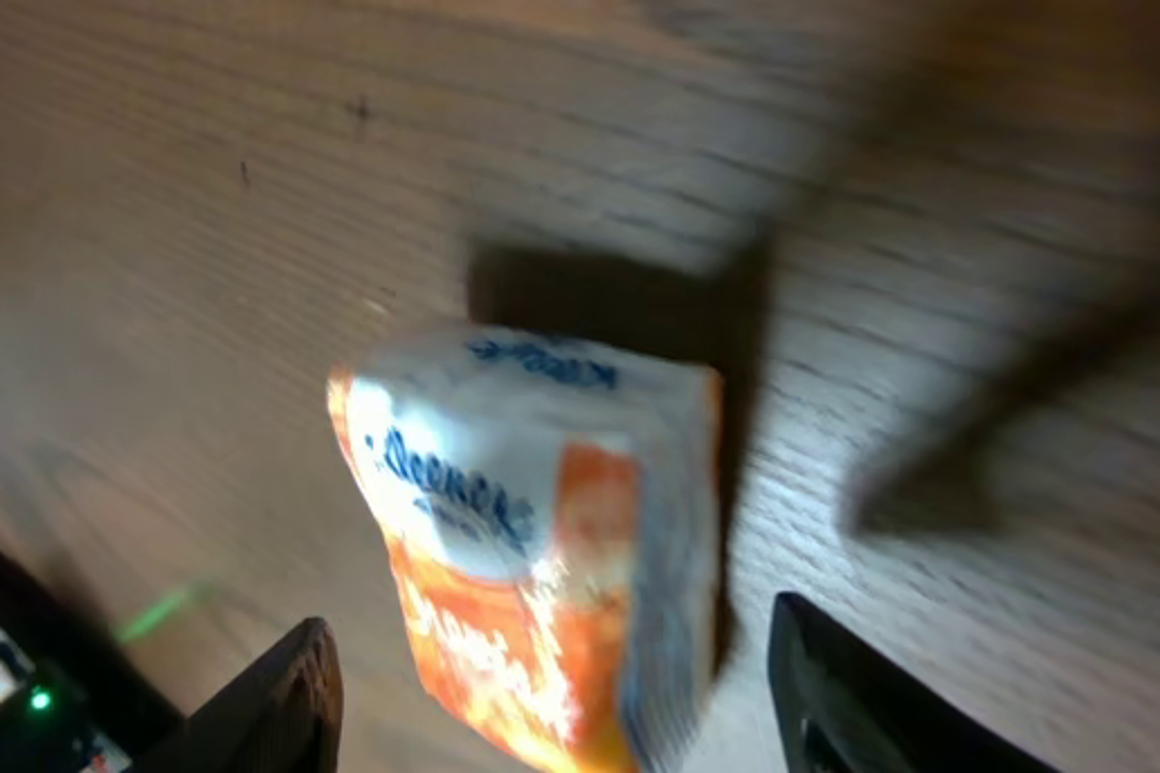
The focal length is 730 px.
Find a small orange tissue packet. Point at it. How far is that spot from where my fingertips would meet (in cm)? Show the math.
Where the fingertips would meet: at (531, 668), depth ≈ 9.5 cm
Small orange tissue packet: at (527, 439), depth ≈ 8.8 cm
Forward = object depth - fingertip depth = 8.8 - 9.5 = -0.7 cm
Right of the fingertips ≈ 0.0 cm
Down from the fingertips ≈ -3.0 cm
Total distance = √(forward² + right² + down²) = √((-0.7)² + 0.0² + (-3.0)²) = 3.1 cm
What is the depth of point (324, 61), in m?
0.116
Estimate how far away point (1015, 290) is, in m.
0.075
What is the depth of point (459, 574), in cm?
10.1
